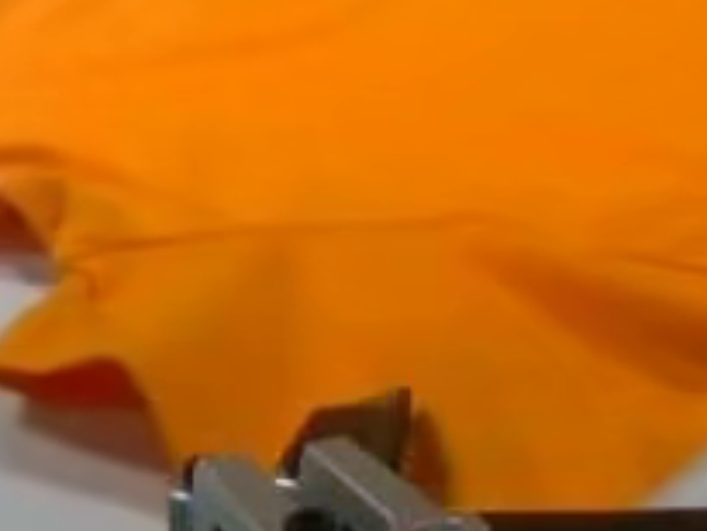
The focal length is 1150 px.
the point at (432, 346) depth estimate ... 27.3 cm.
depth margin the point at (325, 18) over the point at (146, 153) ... 8.3 cm.
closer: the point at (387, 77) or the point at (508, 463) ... The point at (508, 463).
